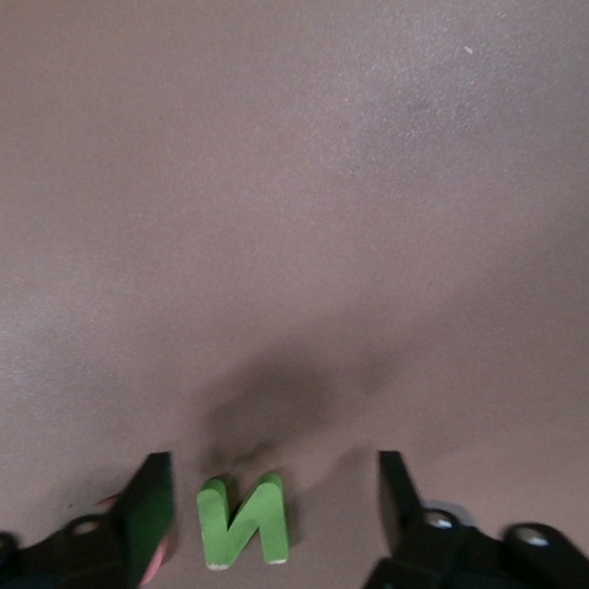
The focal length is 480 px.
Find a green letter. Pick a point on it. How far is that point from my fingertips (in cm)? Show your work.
Where the fingertips would meet: pixel (274, 469), depth: about 16.4 cm
Green letter: pixel (225, 539), depth: about 16.9 cm
Forward = object depth - fingertip depth = 16.9 - 16.4 = 0.5 cm
Right of the fingertips: about -1.8 cm
Down from the fingertips: about 2.7 cm
Total distance = sqrt(forward^2 + right^2 + down^2) = sqrt(0.5^2 + (-1.8)^2 + 2.7^2) = 3.3 cm
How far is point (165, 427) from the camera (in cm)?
17.0
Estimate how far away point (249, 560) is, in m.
0.177
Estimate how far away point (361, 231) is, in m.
0.164
